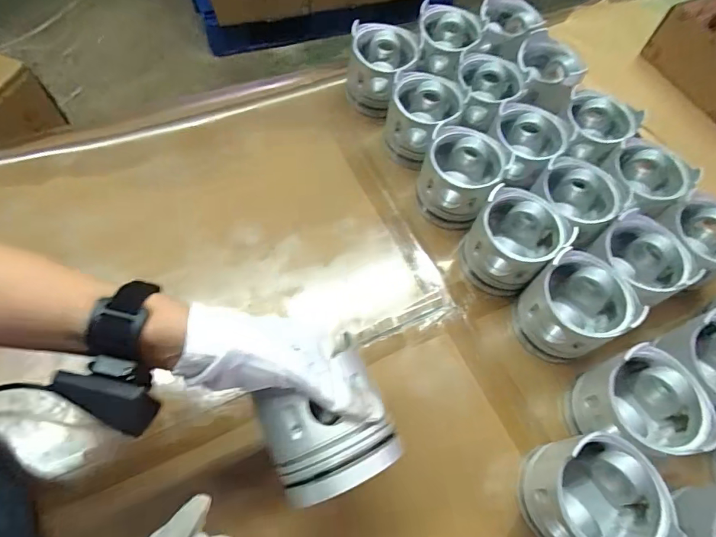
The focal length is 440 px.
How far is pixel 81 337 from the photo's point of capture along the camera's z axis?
30.6 cm

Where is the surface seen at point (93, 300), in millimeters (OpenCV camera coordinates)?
(-184, 22, 310)

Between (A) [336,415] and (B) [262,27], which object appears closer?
(A) [336,415]

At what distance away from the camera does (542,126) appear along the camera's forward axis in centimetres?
64.6

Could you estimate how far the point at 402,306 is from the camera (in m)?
0.568

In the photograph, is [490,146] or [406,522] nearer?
[406,522]

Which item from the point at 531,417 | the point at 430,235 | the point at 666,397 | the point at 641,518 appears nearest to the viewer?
the point at 641,518

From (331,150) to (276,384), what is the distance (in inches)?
17.76

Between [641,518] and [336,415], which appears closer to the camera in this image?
[336,415]

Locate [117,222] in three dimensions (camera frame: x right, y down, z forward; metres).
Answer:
(-0.322, -0.061, 0.595)

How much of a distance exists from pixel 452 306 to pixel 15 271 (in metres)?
0.445

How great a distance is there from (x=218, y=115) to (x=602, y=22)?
0.736m

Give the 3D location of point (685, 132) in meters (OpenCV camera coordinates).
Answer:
(0.565, -0.235, 0.767)

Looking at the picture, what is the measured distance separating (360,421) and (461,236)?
0.360m

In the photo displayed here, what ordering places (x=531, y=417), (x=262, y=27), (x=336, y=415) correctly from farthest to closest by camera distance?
1. (x=262, y=27)
2. (x=531, y=417)
3. (x=336, y=415)

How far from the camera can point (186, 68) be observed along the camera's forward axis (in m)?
2.246

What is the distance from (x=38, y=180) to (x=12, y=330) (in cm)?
40.3

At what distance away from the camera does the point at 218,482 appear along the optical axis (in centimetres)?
45.5

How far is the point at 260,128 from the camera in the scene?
2.223 ft

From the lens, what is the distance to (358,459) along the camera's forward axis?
12.86 inches

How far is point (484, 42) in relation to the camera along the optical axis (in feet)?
2.383

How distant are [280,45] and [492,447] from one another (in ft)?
7.177

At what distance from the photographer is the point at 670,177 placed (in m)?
0.617
